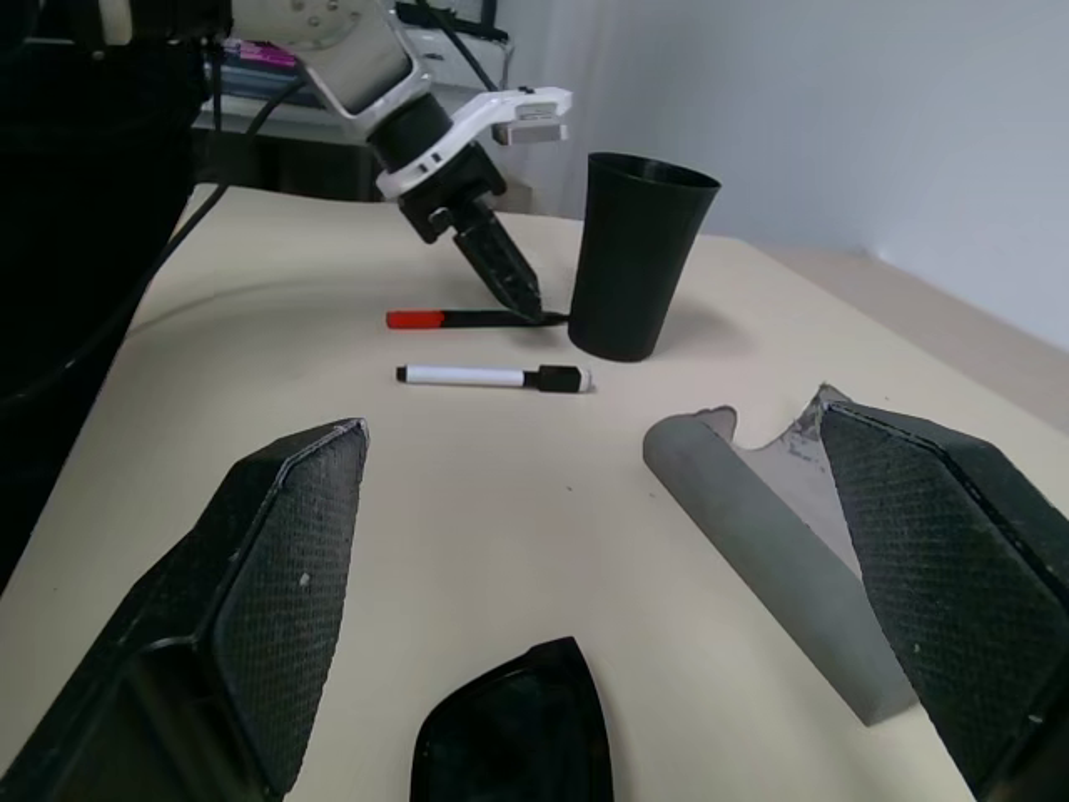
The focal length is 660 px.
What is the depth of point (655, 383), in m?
0.41
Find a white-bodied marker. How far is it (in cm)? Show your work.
Location: (552, 376)
Endpoints: (398, 380), (592, 380)
Size in the image = 592 - 398 = 194 px
Real size ≈ 11.1 cm
Distance from the camera = focal length × real size / size in the image = 660 × 11.1 / 194 = 37.8 cm
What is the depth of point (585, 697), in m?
0.19
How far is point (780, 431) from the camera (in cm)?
38.4
